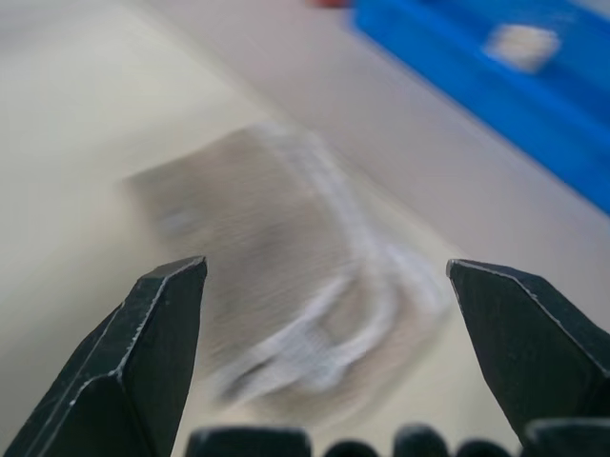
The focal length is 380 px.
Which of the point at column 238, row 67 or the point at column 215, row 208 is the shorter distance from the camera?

The point at column 215, row 208

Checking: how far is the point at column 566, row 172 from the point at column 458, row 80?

12.3 cm

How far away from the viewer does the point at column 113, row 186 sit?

22.3 cm

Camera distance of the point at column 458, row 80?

34.1 cm

